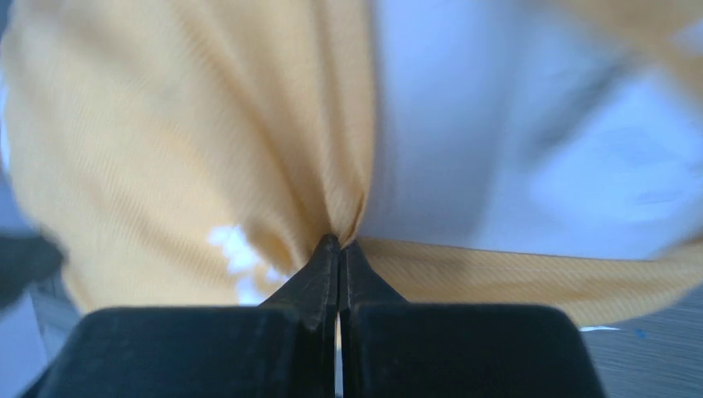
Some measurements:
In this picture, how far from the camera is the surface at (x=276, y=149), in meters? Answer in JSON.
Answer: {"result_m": 0.192}
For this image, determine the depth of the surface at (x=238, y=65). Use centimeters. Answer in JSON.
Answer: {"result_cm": 18.5}
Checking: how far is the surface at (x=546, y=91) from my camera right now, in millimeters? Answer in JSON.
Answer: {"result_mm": 159}
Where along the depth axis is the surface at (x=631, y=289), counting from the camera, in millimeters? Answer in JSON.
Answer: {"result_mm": 168}
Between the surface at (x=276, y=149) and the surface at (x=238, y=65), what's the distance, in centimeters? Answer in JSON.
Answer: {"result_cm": 4.7}
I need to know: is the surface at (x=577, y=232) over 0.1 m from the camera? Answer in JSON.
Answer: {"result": true}
